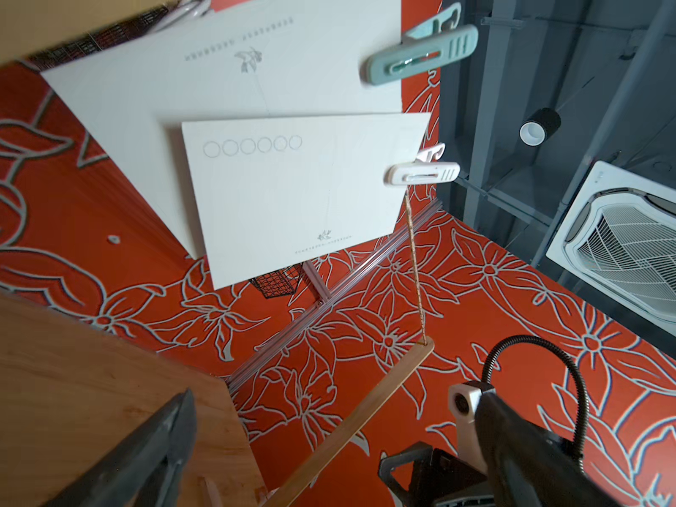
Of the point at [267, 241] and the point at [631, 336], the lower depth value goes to the point at [267, 241].
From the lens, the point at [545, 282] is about 852 millimetres away.
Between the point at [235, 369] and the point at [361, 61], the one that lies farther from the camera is the point at [235, 369].
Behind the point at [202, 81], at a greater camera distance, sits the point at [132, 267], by 423 millimetres.
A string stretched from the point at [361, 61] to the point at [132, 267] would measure 577 millimetres.
